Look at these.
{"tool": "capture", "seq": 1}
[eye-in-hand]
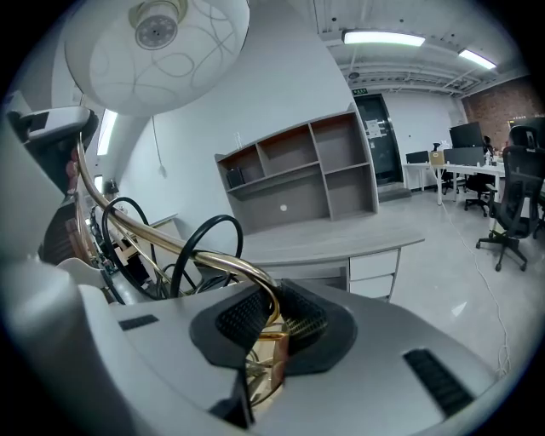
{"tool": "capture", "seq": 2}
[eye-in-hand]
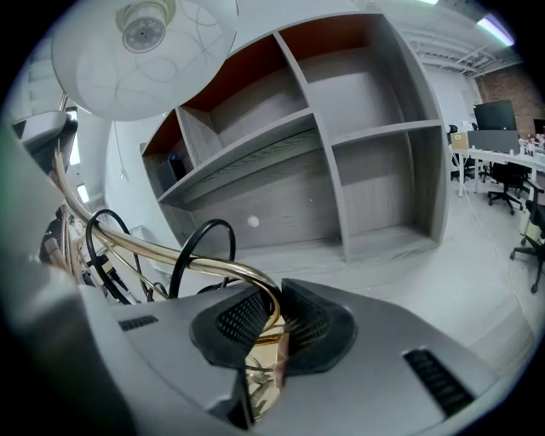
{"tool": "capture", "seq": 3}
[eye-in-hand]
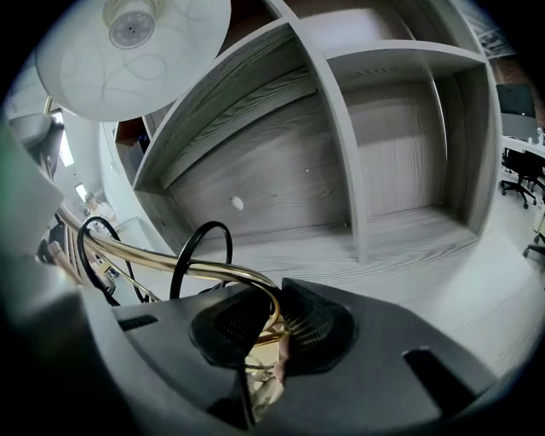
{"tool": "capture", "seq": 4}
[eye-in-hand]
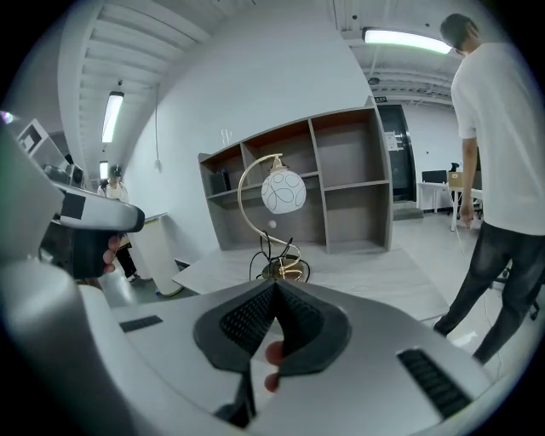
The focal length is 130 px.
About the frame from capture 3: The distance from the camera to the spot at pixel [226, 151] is 28 cm.
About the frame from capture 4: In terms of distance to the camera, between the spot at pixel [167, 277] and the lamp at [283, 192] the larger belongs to the spot at pixel [167, 277].
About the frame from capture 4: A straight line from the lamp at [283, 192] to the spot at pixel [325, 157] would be 34 cm long.
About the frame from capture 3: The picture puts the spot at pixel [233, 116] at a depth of 21 cm.
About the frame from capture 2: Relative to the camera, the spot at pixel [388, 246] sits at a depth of 25 cm.
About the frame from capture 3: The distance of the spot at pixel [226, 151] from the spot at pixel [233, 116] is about 9 cm.
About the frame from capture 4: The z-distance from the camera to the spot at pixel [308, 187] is 56 cm.
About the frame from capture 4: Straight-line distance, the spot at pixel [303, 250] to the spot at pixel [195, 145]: 102 cm.
